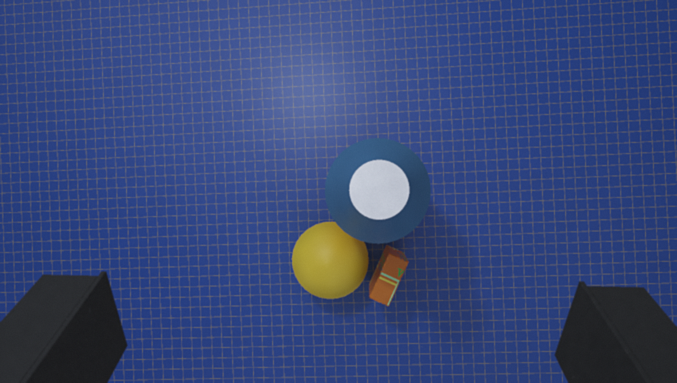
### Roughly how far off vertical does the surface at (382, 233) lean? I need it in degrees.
27 degrees.

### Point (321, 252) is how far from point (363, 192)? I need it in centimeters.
15 centimetres.

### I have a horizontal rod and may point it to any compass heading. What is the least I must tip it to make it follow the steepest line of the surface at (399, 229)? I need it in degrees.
63 degrees.

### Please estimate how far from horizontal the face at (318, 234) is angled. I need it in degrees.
50 degrees.

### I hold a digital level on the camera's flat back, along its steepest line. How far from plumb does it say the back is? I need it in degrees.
86 degrees.

